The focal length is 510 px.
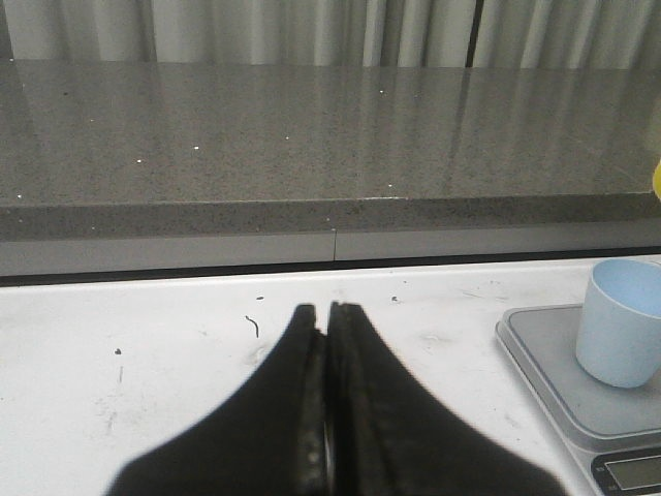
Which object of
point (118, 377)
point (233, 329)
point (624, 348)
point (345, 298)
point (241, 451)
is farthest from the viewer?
point (345, 298)

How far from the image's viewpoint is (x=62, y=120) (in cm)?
73.2

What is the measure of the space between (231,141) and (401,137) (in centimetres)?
24.0

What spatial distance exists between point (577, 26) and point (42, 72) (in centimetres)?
113.0

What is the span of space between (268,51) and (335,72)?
0.157 meters

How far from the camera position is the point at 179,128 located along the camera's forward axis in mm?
723

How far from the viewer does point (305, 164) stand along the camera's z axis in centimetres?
63.0

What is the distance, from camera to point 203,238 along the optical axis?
0.558 meters

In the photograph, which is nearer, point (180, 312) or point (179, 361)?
point (179, 361)

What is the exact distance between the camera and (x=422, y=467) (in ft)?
0.202

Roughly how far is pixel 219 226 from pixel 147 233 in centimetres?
7.5

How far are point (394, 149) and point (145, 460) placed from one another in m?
0.649

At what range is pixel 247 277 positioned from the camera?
581 mm

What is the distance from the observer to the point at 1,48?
1.048m

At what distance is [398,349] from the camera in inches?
19.22

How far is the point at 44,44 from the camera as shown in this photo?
3.418ft

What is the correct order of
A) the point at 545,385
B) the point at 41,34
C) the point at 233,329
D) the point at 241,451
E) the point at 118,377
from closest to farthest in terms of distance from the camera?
1. the point at 241,451
2. the point at 545,385
3. the point at 118,377
4. the point at 233,329
5. the point at 41,34

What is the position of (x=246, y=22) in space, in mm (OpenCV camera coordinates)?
(-178, -424, 1065)

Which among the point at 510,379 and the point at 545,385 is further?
the point at 510,379

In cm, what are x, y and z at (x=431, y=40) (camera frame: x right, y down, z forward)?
(22.6, -41.7, 115.2)

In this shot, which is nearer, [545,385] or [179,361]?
[545,385]

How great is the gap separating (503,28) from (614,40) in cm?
28.9

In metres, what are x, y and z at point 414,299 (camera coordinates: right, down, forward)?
(0.091, 0.081, 0.556)
